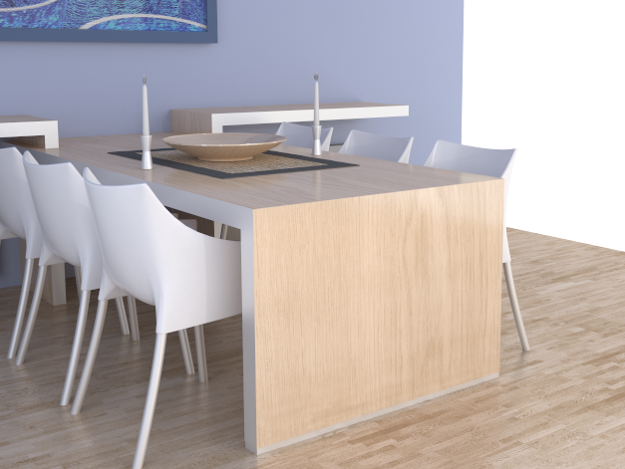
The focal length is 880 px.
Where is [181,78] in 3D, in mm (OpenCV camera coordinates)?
(-705, -849, 4813)

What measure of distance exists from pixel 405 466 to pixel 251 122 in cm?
247

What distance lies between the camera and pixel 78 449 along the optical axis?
267 centimetres

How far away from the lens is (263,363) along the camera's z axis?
2.56m

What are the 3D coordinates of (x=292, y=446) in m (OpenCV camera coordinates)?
(-0.06, 0.62, 2.65)

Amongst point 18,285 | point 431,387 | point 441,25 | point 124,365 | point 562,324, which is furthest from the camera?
point 441,25

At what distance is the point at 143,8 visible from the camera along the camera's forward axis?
455cm

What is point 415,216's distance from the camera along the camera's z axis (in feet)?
9.19

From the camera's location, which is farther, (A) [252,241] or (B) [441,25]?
(B) [441,25]

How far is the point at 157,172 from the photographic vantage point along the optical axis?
3.20m

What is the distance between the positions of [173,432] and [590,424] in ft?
4.22

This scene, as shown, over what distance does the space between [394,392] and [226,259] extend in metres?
0.72

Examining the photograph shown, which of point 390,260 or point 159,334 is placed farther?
point 390,260

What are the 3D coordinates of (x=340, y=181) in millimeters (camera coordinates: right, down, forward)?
(94, -177, 2958)

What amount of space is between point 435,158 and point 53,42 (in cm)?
204

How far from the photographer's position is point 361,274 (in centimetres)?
271

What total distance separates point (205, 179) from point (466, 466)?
1.27 metres

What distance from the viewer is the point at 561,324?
3.74 meters

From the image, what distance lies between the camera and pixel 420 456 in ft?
8.41

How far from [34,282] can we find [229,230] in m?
1.13

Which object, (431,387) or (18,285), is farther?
(18,285)

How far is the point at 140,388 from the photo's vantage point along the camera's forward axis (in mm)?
3127

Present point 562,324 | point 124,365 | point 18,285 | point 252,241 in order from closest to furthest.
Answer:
point 252,241, point 124,365, point 562,324, point 18,285
